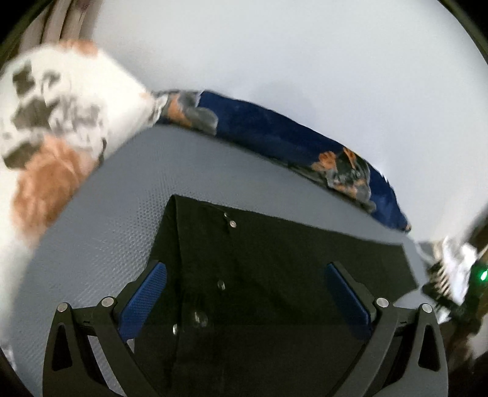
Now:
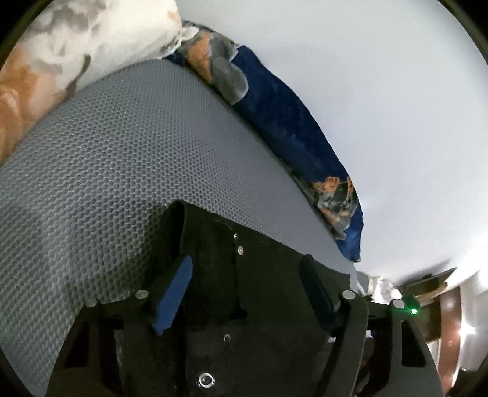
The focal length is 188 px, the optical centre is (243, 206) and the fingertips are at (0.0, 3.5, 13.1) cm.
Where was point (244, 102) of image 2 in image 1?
[219, 129]
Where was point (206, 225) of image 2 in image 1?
[196, 212]
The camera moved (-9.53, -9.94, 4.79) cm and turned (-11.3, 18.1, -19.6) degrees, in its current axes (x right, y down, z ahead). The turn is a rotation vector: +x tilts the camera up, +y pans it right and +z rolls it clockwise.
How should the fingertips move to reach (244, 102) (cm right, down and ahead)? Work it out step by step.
In image 1: (219, 129)
Lens distortion: large, but it has little effect on this depth
Corrected for the turn = (219, 129) rotated by (11.3, -18.1, 19.6) degrees = (190, 58)
Disparity in x = 190 - 244 = -54 px
Pixels from centre = 190 - 243 = -53 px
Depth = (focal length * move right - pixels from centre * move ahead) / disparity = (188 * (-9.53) - (-53) * 4.79) / (-54) = (-1791.64 - (-253.87)) / (-54) = -1537.77 / (-54) = 28.5 cm
Right of the camera: about 0.1 cm
Down from the camera: about -17.6 cm
From the fingertips = (right, down, depth) - fingertips = (0.1, -17.6, 28.5) - (0.0, 3.5, 13.1) = (0.1, -21.1, 15.4) cm
Between the fingers? no
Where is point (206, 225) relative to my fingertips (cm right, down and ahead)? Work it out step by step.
In image 1: (196, 212)
Lens distortion: small
Corrected for the turn = (196, 212) rotated by (11.3, -18.1, 19.6) degrees = (132, 143)
Disparity in y = 143 - 225 = -82 px
Pixels from centre = 143 - 206 = -63 px
Depth = (focal length * move down - pixels from centre * move ahead) / disparity = (188 * (-9.94) - (-63) * 4.79) / (-82) = (-1868.72 - (-301.77)) / (-82) = -1566.95 / (-82) = 19.1 cm
Right of the camera = (x - centre x) * depth / focal length = (206 - 243) * 19.1 / 188 = -3.8 cm
Down from the camera = (y - centre y) * depth / focal length = (225 - 206) * 19.1 / 188 = 1.9 cm
From the fingertips = (right, down, depth) - fingertips = (-3.8, 1.9, 19.1) - (0.0, 3.5, 13.1) = (-3.8, -1.6, 6.0) cm
Between the fingers? no
